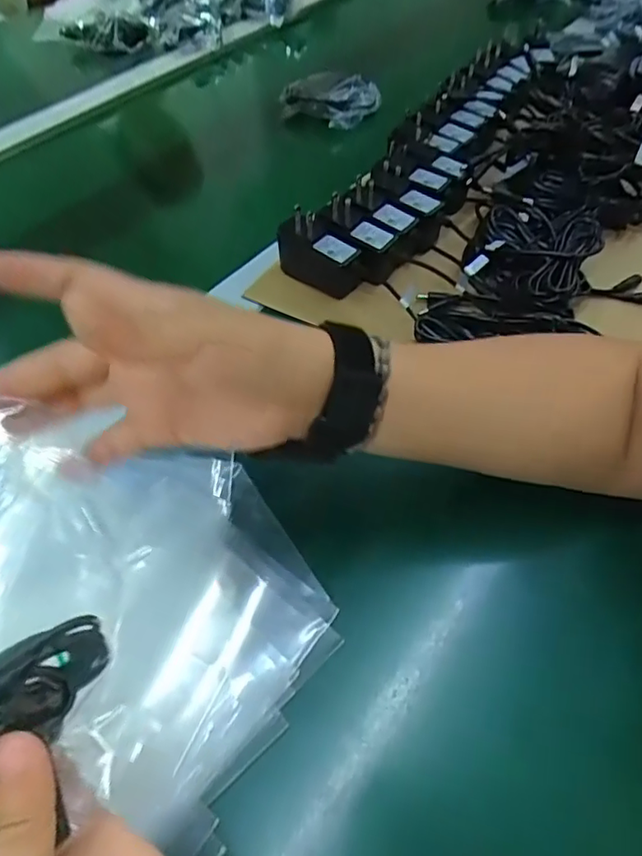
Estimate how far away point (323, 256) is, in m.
0.45
